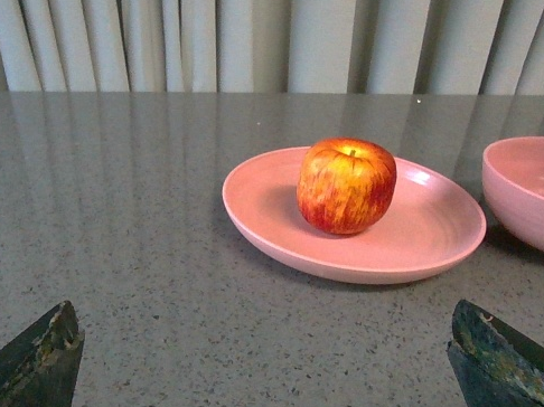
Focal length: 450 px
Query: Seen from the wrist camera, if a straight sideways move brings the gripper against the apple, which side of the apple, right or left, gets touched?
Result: left
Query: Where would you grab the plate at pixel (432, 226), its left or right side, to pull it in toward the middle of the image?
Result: left
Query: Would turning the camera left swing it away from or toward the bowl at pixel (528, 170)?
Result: away from
